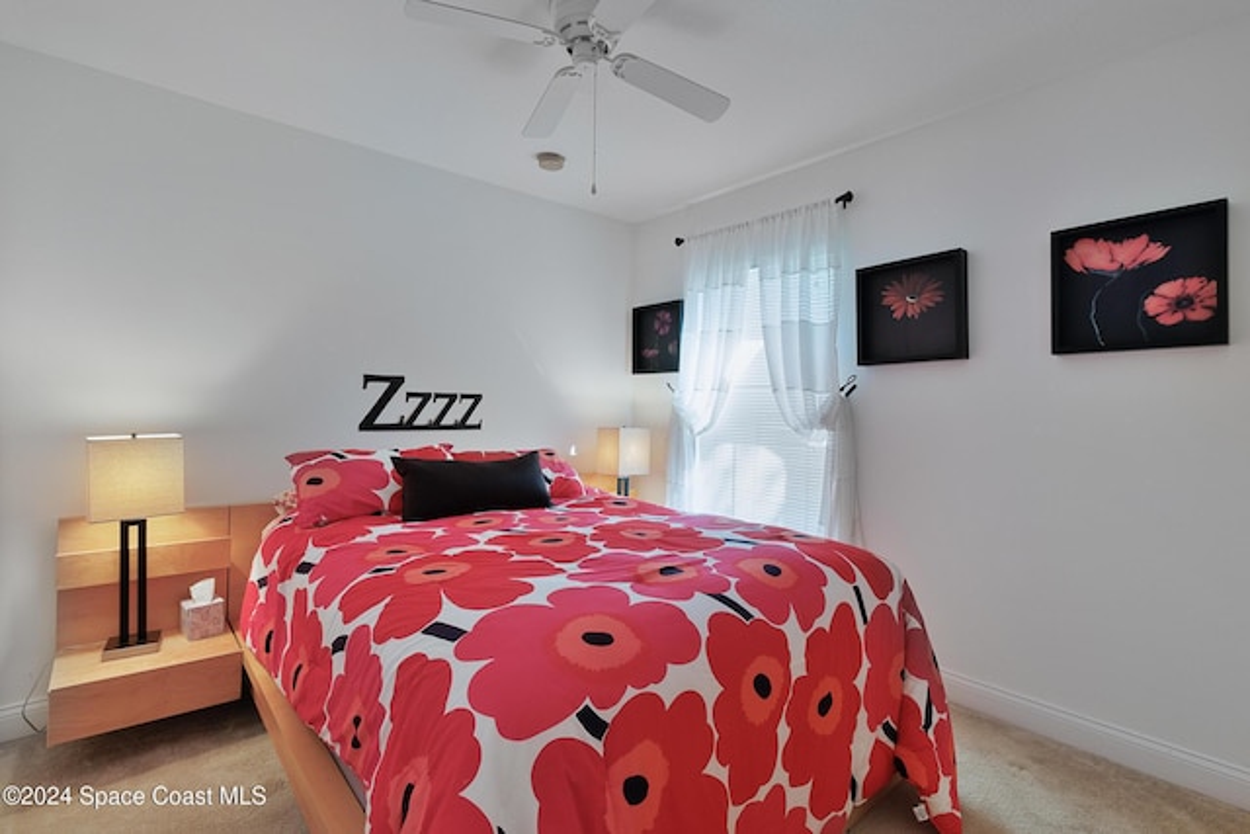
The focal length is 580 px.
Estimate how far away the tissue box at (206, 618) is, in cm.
236.8
